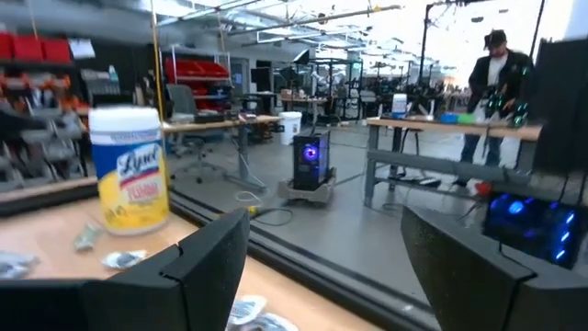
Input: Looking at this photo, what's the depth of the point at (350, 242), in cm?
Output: 219.4 cm
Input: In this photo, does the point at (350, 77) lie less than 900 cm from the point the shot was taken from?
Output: Yes
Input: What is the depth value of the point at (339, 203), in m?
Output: 2.915 m
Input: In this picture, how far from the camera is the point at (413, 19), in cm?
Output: 487.4 cm
